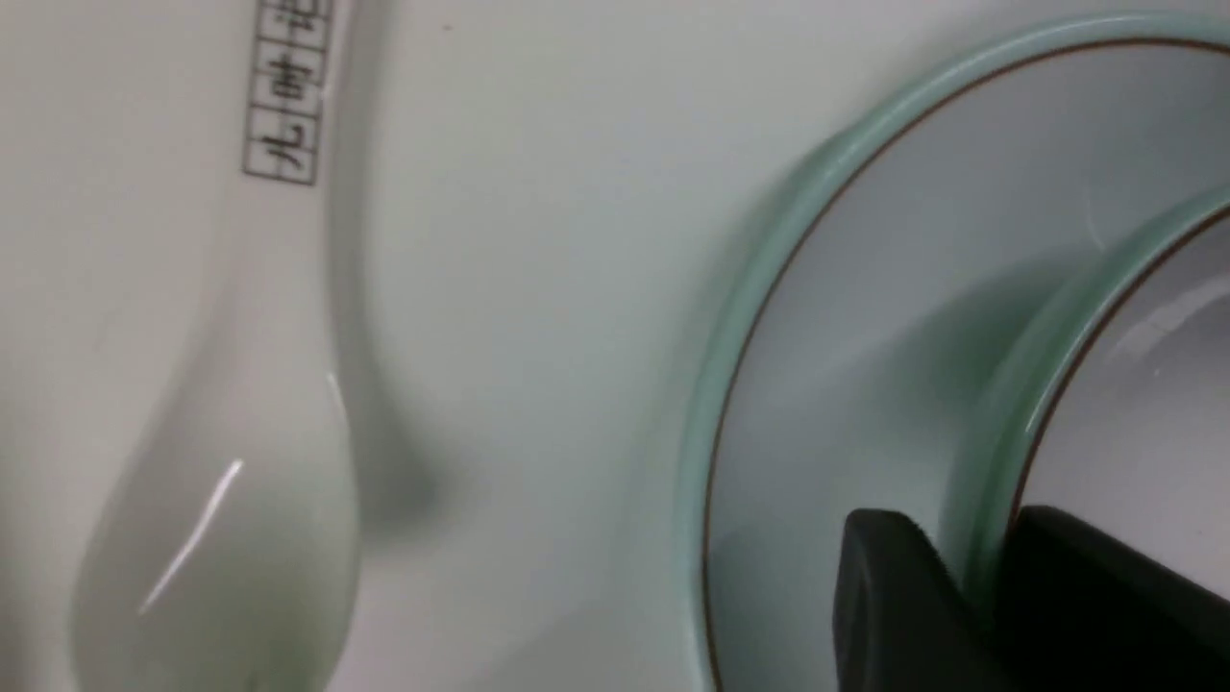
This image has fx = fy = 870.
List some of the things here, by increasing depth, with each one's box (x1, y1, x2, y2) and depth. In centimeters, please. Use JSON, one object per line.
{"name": "white spoon", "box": [72, 0, 358, 692], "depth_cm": 13.1}
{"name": "white plate", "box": [685, 14, 1230, 692], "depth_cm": 14.0}
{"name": "white plate", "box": [0, 0, 1011, 692], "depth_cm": 14.0}

